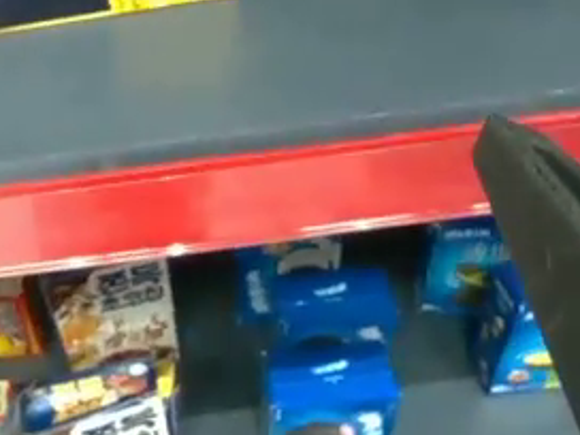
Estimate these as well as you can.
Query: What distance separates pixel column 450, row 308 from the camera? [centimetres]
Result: roughly 71.8 centimetres
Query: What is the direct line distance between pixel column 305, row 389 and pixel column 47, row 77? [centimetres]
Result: roughly 30.9 centimetres
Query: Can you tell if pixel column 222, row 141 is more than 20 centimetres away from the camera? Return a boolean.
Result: true
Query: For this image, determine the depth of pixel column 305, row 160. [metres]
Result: roughly 0.284 metres
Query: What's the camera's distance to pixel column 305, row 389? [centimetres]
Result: roughly 51.9 centimetres
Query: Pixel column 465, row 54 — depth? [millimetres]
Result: roughly 336 millimetres
